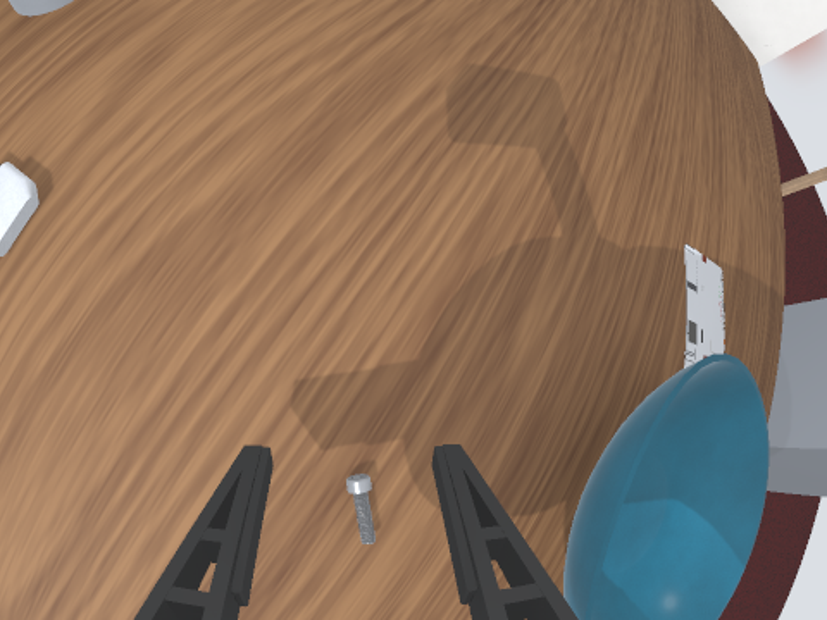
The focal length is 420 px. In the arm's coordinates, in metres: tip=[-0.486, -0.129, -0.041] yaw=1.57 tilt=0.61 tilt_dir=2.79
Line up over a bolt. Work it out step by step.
Bolt: pixel (362, 505)
Spot straight below the gripper: (330, 438)
Gap right in the image: about 0.009 m
Gap up in the image: about -0.021 m
Image right, in the arm's axes = (cos(yaw), sin(yaw)) = (cos(1.57), sin(1.57)) = (0.001, 1.000)
Image up, in the arm's axes = (-sin(yaw), cos(yaw)) = (-1.000, 0.001)
Move = gap right * image right + gap up * image up = 0.009 * (0.001, 1.000) + (-0.021) * (-1.000, 0.001) = (0.021, 0.009) m
New position = tip + move = (-0.486, -0.129) + (0.021, 0.009) = (-0.465, -0.120) m
Distance to move = sqrt(0.021^2 + 0.009^2) = 0.023 m
Lined up already (within 0.02 m)? 0.023 >= 0.02, so no
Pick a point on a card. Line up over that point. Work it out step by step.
Card: pixel (703, 307)
Spot straight below the gripper: (330, 438)
Gap right in the image: about 0.226 m
Gap up in the image: about 0.051 m
Image right, in the arm's axes = (cos(yaw), sin(yaw)) = (cos(1.57), sin(1.57)) = (0.001, 1.000)
Image up, in the arm's axes = (-sin(yaw), cos(yaw)) = (-1.000, 0.001)
Move = gap right * image right + gap up * image up = 0.226 * (0.001, 1.000) + 0.051 * (-1.000, 0.001) = (-0.051, 0.226) m
New position = tip + move = (-0.486, -0.129) + (-0.051, 0.226) = (-0.537, 0.097) m
Distance to move = sqrt((-0.051)^2 + 0.226^2) = 0.232 m
Lined up already (within 0.02 m)? 0.232 >= 0.02, so no
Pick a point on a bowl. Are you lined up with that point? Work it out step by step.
Bowl: pixel (672, 502)
Spot straight below the gripper: (330, 438)
Gap right in the image: about 0.181 m
Gap up in the image: about -0.057 m
Image right, in the arm's axes = (cos(yaw), sin(yaw)) = (cos(1.57), sin(1.57)) = (0.001, 1.000)
Image up, in the arm's axes = (-sin(yaw), cos(yaw)) = (-1.000, 0.001)
Move = gap right * image right + gap up * image up = 0.181 * (0.001, 1.000) + (-0.057) * (-1.000, 0.001) = (0.057, 0.181) m
New position = tip + move = (-0.486, -0.129) + (0.057, 0.181) = (-0.429, 0.052) m
Distance to move = sqrt(0.057^2 + 0.181^2) = 0.190 m
Lined up (within 0.02 m)? 0.190 >= 0.02, so no
